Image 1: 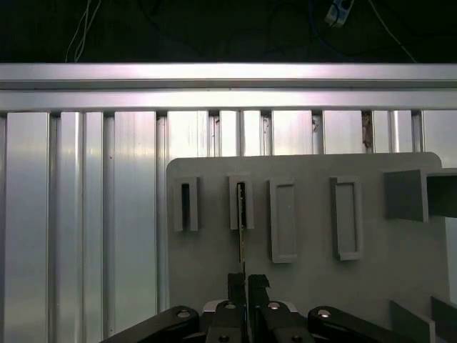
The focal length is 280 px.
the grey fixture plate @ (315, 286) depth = 205 mm
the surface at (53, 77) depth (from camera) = 211 mm
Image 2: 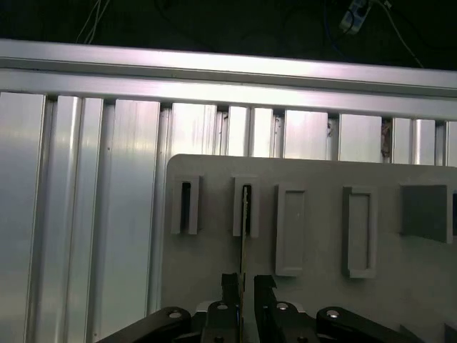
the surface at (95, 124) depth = 197 mm
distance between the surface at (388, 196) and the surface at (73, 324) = 232 mm
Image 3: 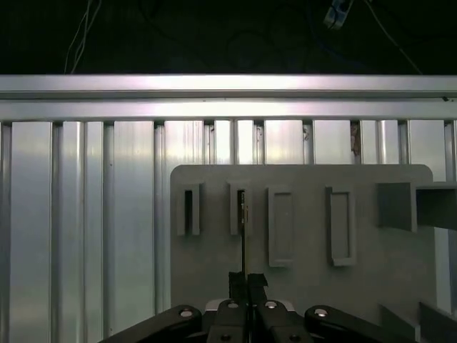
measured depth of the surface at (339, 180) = 220 mm
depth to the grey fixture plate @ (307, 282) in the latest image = 216 mm
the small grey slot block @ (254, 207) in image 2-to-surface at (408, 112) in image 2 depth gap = 34 mm
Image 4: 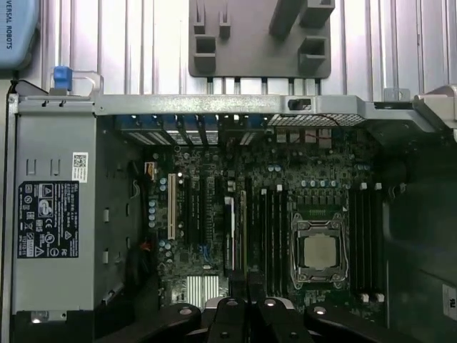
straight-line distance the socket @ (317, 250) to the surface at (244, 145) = 172 mm
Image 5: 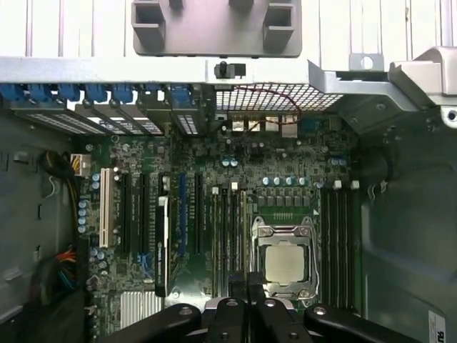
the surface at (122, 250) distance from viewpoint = 309 mm
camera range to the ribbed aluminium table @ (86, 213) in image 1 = 209 mm
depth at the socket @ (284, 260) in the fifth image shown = 314 mm
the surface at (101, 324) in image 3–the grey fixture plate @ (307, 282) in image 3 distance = 162 mm
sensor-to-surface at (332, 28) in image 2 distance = 1054 mm
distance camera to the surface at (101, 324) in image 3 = 215 mm
